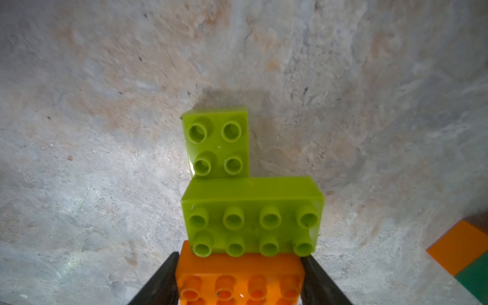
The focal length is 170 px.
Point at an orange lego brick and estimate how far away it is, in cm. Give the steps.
Location: (239, 279)
Endpoints: (175, 272), (302, 286)
Span in the image = √((302 - 175)² + (286 - 272)²) = 128 px
Physical span ≈ 5.9 cm
Depth = focal length × physical span / span in the image = 170 × 5.9 / 128 = 7.8 cm
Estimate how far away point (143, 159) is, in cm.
11.5
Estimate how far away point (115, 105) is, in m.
0.103
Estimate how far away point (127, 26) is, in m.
0.088
